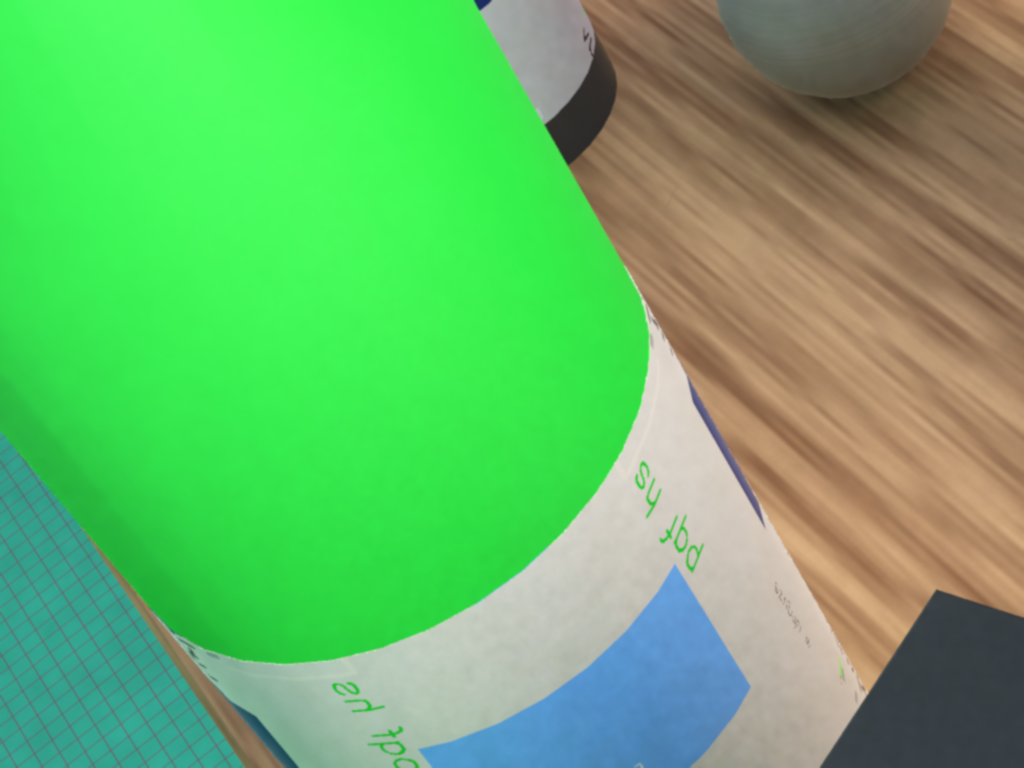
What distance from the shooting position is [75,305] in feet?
1.09

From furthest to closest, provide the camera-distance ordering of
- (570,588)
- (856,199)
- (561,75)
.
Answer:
1. (561,75)
2. (856,199)
3. (570,588)

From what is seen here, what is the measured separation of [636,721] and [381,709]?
1.57 inches

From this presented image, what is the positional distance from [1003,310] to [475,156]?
263 mm

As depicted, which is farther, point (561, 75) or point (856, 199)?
point (561, 75)

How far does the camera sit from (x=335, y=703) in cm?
39.1

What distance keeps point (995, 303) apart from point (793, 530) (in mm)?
69

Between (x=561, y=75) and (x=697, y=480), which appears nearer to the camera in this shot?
(x=697, y=480)

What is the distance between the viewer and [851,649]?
0.55m

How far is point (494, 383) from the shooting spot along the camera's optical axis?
0.36 meters

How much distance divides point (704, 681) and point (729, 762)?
0.02 meters

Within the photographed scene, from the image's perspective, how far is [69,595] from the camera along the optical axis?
190.9 cm

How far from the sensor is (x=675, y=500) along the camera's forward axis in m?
0.40

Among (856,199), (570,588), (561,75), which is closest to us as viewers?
(570,588)

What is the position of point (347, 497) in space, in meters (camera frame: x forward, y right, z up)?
(0.360, -0.022, -0.015)

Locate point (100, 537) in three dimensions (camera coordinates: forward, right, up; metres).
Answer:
(0.382, -0.058, -0.022)

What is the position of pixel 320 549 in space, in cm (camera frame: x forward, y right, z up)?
(36.5, -2.6, -2.2)

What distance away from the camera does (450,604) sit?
1.237 ft

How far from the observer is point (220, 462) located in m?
0.35

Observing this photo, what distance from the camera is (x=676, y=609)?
0.40 meters

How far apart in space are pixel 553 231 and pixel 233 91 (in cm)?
6.1

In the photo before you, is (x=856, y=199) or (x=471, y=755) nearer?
(x=471, y=755)

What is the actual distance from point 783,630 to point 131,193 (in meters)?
0.15
